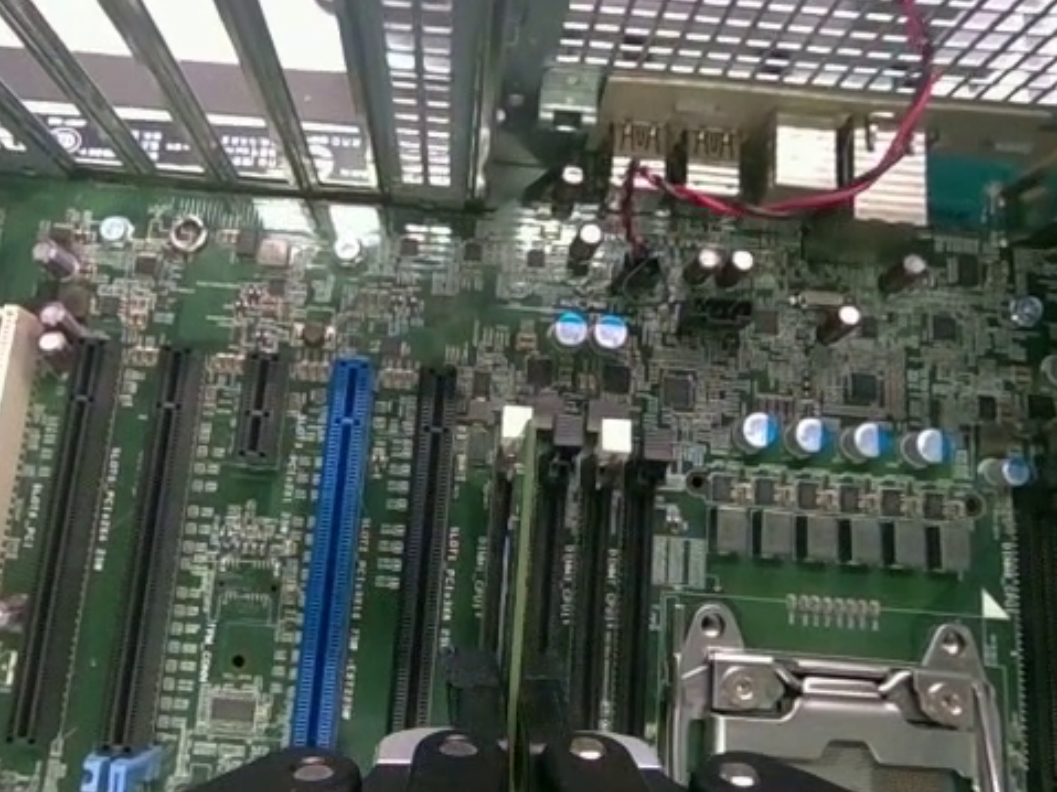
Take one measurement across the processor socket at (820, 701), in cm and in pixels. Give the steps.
True size ≈ 7.4 cm
Endpoints: (676, 668), (1003, 743)
Apparent size = sqrt((1003 - 676)^2 + (743 - 668)^2) = 335 px
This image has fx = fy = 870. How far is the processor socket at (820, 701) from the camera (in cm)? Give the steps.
Distance = focal length * true size / apparent size = 870 * 7.4 / 335 = 19.2 cm
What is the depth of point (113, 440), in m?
0.207
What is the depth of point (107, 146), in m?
0.205
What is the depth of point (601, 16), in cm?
17.2
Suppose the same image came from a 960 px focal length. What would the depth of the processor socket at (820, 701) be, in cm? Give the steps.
Distance = focal length * true size / apparent size = 960 * 7.4 / 335 = 21.2 cm
